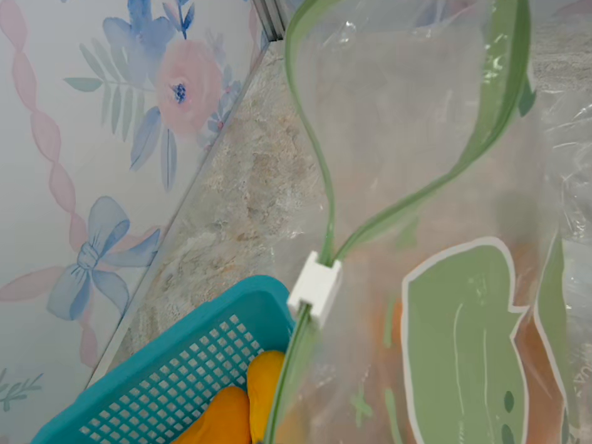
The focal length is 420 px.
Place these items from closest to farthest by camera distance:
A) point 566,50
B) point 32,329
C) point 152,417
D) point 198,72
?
point 152,417 → point 32,329 → point 566,50 → point 198,72

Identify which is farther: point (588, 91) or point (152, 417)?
point (588, 91)

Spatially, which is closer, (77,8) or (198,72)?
(77,8)

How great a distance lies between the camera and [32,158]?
1.353ft

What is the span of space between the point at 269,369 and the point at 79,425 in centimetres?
16.8

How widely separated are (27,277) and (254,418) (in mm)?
272

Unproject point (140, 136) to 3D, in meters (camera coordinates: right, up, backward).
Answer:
(-0.206, 0.104, -0.534)

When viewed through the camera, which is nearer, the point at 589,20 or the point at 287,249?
the point at 287,249

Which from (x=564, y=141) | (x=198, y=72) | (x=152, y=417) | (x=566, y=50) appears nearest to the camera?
(x=152, y=417)

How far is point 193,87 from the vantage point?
2.004 feet

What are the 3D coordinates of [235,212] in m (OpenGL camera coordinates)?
(-0.084, 0.011, -0.561)

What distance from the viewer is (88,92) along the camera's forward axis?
1.510 feet

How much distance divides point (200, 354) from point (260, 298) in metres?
0.075

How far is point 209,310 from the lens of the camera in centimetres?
35.9

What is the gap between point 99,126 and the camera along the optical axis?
1.567ft

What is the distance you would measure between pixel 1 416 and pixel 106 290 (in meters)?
0.161

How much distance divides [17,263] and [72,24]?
0.243m

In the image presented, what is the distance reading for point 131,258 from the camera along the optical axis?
0.543 m

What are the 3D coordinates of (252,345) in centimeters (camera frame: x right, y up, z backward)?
(-4.4, -10.9, -39.4)

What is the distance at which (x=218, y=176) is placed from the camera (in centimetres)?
60.7

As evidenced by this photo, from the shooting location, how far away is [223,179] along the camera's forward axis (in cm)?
60.0

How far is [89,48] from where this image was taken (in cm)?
45.6

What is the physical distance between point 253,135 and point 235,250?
7.42 inches
